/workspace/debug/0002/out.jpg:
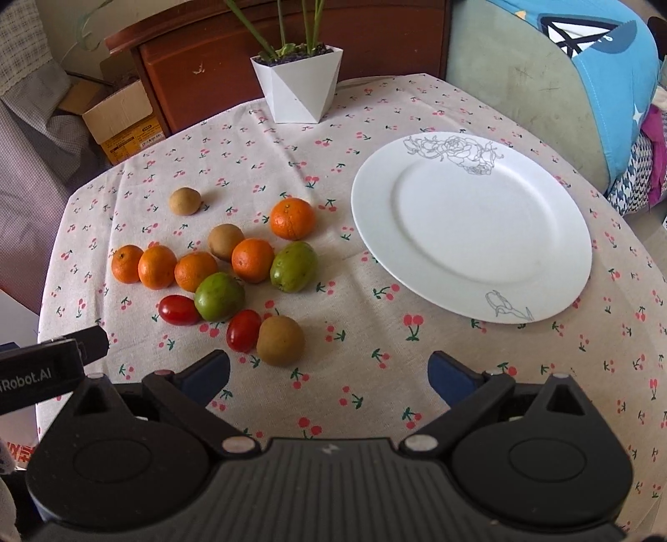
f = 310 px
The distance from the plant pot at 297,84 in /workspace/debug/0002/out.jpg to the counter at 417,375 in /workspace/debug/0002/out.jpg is 29.4 centimeters.
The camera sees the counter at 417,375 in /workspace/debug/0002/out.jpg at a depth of 16.6 centimeters.
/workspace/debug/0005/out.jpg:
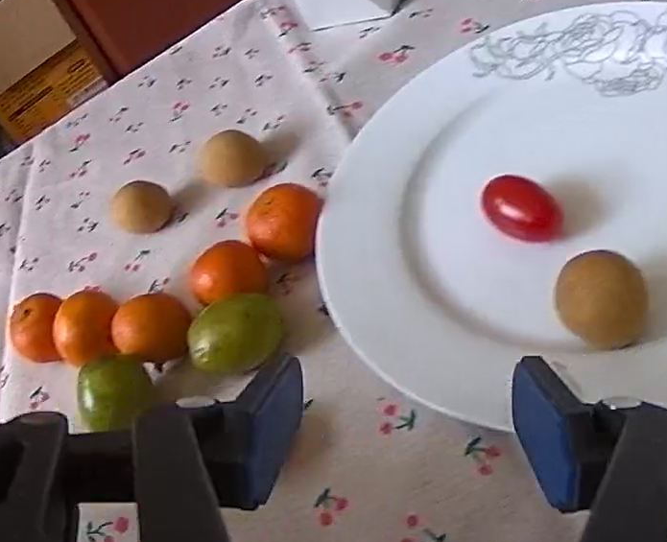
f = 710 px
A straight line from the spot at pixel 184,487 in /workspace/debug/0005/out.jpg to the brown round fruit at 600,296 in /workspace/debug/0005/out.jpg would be 14.0 centimeters long.
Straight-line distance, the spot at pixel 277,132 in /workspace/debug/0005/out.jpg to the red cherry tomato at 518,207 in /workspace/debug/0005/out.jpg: 15.6 centimeters.
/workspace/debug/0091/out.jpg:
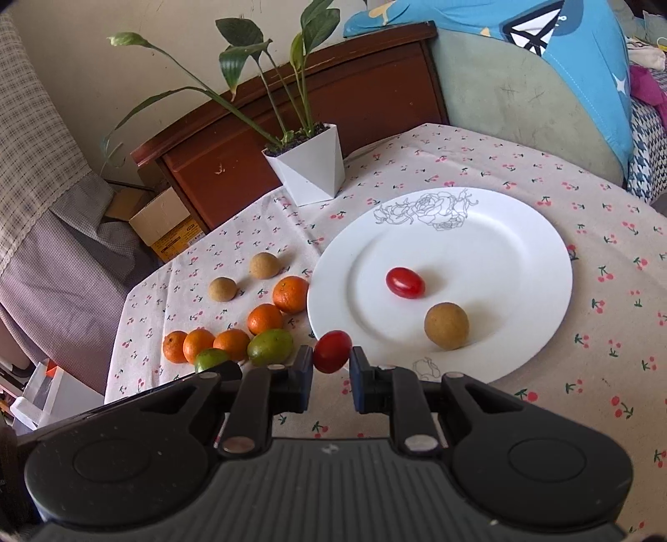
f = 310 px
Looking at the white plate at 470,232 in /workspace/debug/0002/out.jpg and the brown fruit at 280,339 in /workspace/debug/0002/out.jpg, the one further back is the white plate.
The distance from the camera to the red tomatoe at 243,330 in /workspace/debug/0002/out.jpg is 17.3 centimeters.
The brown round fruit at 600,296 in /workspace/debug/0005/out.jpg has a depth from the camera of 18.4 centimeters.
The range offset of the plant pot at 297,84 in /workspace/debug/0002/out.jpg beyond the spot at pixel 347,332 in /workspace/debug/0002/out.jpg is 9.5 centimeters.
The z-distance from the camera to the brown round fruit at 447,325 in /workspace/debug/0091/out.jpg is 16.5 centimeters.
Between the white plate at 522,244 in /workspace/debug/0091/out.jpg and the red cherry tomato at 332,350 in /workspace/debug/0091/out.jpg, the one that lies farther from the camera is the white plate.
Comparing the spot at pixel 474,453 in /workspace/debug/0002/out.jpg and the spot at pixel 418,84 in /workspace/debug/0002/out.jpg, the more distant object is the spot at pixel 418,84 in /workspace/debug/0002/out.jpg.
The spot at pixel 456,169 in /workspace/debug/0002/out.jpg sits 25.0 centimeters from the camera.
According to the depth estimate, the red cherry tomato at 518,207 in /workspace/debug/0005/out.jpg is 22.7 centimeters from the camera.
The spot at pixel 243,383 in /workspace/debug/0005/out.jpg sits 24.9 centimeters from the camera.
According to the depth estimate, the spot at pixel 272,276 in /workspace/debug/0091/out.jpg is 30.5 centimeters from the camera.
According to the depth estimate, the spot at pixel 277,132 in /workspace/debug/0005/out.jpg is 34.7 centimeters from the camera.
